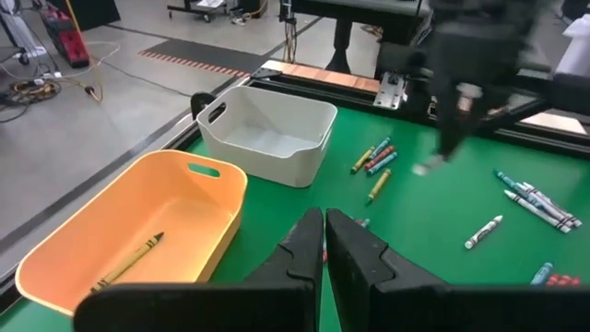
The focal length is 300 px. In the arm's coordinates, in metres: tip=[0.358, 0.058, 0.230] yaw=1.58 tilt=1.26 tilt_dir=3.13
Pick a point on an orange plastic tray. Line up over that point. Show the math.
Orange plastic tray: at (167, 198)
Where the gripper would land: below the image
Error right in the image ≈ -0.179 m
Error up in the image ≈ 0.225 m
Image right, in the arm's axes = (cos(yaw), sin(yaw)) = (cos(1.58), sin(1.58)) = (-0.009, 1.000)
Image up, in the arm's axes = (-sin(yaw), cos(yaw)) = (-1.000, -0.009)
Move = error right × image right + error up × image up = -0.179 × (-0.009, 1.000) + 0.225 × (-1.000, -0.009) = (-0.223, -0.181) m
Goal = tip + move = (0.358, 0.058) + (-0.223, -0.181) = (0.135, -0.123) m
Distance to move = √((-0.223)² + (-0.181)²) = 0.287 m
Already lined up (within 0.02 m)? 0.287 ≥ 0.02, so no
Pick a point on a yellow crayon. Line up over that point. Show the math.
Yellow crayon: at (357, 166)
Where the gripper would land: below the image
Error right in the image ≈ 0.099 m
Error up in the image ≈ 0.317 m
Image right, in the arm's axes = (cos(yaw), sin(yaw)) = (cos(1.58), sin(1.58)) = (-0.009, 1.000)
Image up, in the arm's axes = (-sin(yaw), cos(yaw)) = (-1.000, -0.009)
Move = error right × image right + error up × image up = 0.099 × (-0.009, 1.000) + 0.317 × (-1.000, -0.009) = (-0.318, 0.096) m
Goal = tip + move = (0.358, 0.058) + (-0.318, 0.096) = (0.040, 0.154) m
Distance to move = √((-0.318)² + 0.096²) = 0.332 m
Already lined up (within 0.02 m)? 0.332 ≥ 0.02, so no
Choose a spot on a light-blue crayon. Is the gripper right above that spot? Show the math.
Light-blue crayon: at (392, 156)
Where the gripper would land: below the image
Error right in the image ≈ 0.165 m
Error up in the image ≈ 0.348 m
Image right, in the arm's axes = (cos(yaw), sin(yaw)) = (cos(1.58), sin(1.58)) = (-0.009, 1.000)
Image up, in the arm's axes = (-sin(yaw), cos(yaw)) = (-1.000, -0.009)
Move = error right × image right + error up × image up = 0.165 × (-0.009, 1.000) + 0.348 × (-1.000, -0.009) = (-0.349, 0.162) m
Goal = tip + move = (0.358, 0.058) + (-0.349, 0.162) = (0.009, 0.220) m
Distance to move = √((-0.349)² + 0.162²) = 0.385 m
Lined up (within 0.02 m)? 0.385 ≥ 0.02, so no
